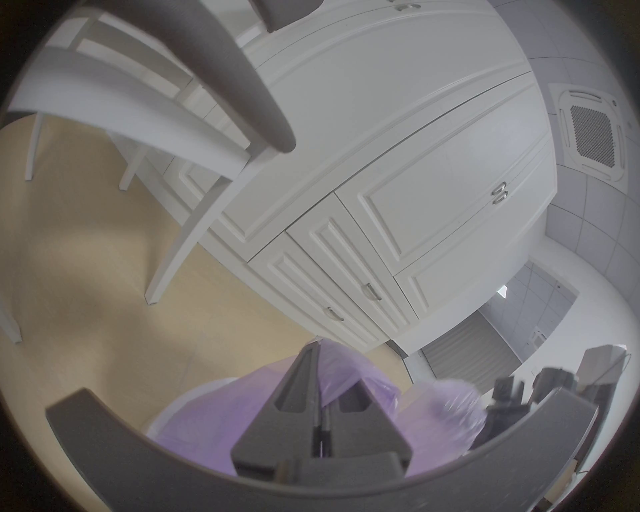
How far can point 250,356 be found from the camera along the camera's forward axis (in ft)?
1.42

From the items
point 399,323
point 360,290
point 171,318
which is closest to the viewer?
point 171,318

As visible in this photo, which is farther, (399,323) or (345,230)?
(399,323)

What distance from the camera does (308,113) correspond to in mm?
365

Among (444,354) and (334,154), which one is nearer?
(334,154)

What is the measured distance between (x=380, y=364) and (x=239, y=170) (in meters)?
1.56

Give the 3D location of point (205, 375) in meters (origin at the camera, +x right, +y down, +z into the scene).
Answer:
(-0.257, 0.268, 0.294)

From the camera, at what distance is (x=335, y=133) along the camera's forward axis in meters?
0.39

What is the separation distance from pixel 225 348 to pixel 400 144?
0.74 metres

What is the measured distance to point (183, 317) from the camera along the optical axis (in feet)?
1.11

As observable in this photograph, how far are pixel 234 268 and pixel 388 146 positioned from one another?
0.63 meters

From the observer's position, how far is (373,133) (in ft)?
1.30

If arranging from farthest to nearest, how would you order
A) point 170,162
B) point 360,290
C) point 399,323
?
point 399,323 > point 360,290 > point 170,162

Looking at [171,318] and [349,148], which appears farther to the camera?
[349,148]

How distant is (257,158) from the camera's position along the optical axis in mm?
188

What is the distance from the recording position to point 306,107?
35.6 centimetres

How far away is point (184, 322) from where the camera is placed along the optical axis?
335mm

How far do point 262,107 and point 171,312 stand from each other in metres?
0.45

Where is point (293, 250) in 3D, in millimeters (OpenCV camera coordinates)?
(-86, -21, 550)

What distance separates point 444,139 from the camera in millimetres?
401

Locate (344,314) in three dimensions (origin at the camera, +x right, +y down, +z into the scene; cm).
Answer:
(10.3, 24.5, 70.9)

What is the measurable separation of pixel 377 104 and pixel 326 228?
387 mm

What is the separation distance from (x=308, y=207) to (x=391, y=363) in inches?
68.98
